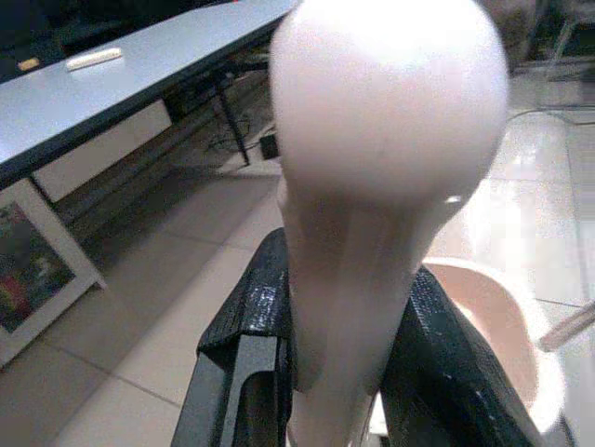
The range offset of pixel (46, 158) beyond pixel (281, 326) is 391 millimetres.
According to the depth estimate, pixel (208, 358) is 62 millimetres from the camera.
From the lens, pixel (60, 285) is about 1127 millimetres away.
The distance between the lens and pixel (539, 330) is 437 millimetres.
